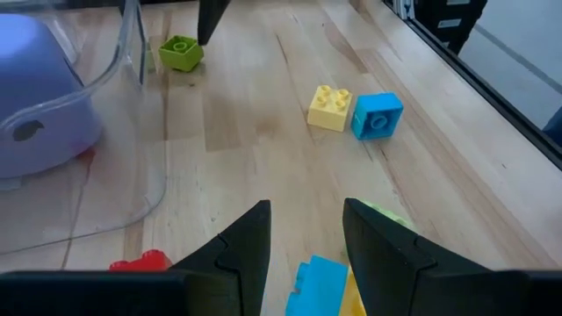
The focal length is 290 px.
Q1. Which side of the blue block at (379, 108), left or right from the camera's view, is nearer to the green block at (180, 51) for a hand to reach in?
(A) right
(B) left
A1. (B)

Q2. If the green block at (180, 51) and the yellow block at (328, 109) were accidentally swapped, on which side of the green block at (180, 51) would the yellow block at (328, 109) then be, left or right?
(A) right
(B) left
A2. (B)

